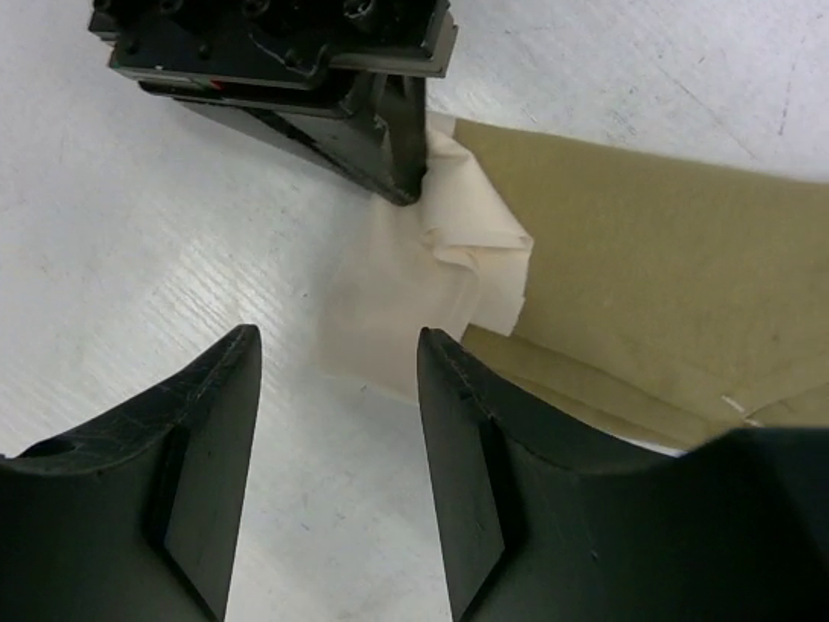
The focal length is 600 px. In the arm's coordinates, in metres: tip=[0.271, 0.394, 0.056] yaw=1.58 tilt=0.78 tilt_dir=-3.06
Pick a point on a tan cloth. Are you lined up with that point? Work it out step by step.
Tan cloth: at (674, 318)
Going straight down, the gripper lands at: (341, 297)
Offset right in the image ≈ 0.106 m
Offset up in the image ≈ -0.005 m
Image right, in the arm's axes = (cos(yaw), sin(yaw)) = (cos(1.58), sin(1.58)) = (-0.009, 1.000)
Image up, in the arm's axes = (-sin(yaw), cos(yaw)) = (-1.000, -0.009)
Move = offset right × image right + offset up × image up = 0.106 × (-0.009, 1.000) + (-0.005) × (-1.000, -0.009) = (0.004, 0.106) m
Target = tip + move = (0.271, 0.394) + (0.004, 0.106) = (0.275, 0.500) m
Distance to move = √(0.004² + 0.106²) = 0.106 m
Lined up (within 0.02 m)? 0.106 ≥ 0.02, so no
